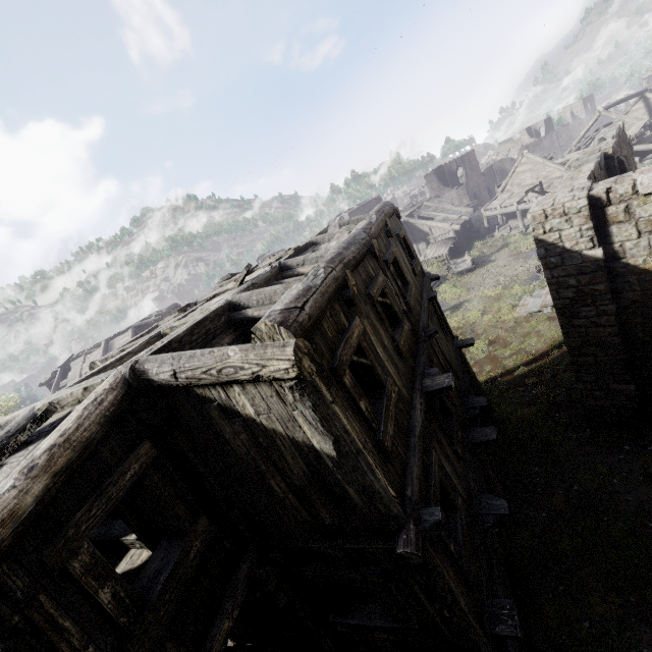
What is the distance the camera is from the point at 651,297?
8.20 metres

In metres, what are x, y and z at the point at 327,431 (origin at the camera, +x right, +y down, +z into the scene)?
(0.02, 1.13, 3.48)

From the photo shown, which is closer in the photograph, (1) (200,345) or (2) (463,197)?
(1) (200,345)

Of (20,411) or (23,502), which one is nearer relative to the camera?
(23,502)

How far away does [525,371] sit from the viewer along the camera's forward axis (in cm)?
1521

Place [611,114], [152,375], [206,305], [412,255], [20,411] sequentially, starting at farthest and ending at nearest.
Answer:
1. [611,114]
2. [412,255]
3. [206,305]
4. [20,411]
5. [152,375]

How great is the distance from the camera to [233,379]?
3.56 metres

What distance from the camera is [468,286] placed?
26.4m

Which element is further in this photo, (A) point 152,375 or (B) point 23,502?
(A) point 152,375

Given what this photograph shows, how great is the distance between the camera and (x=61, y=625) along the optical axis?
9.48 feet

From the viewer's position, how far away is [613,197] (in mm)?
7641

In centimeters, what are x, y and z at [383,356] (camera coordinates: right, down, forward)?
(96, 50, 546)

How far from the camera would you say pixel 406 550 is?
3.62 metres

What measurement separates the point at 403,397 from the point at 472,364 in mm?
14407

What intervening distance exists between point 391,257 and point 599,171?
788 centimetres

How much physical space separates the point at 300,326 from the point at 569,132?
9221cm

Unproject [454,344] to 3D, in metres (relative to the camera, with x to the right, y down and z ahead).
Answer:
(4.76, 0.70, 12.05)

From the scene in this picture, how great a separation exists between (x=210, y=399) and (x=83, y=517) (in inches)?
62.4

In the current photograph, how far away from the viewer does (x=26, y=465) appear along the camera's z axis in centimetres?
309

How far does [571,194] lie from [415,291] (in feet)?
14.8

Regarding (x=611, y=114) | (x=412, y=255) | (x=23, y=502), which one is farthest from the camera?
(x=611, y=114)

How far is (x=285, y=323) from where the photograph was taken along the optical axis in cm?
336

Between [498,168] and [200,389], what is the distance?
8625 cm
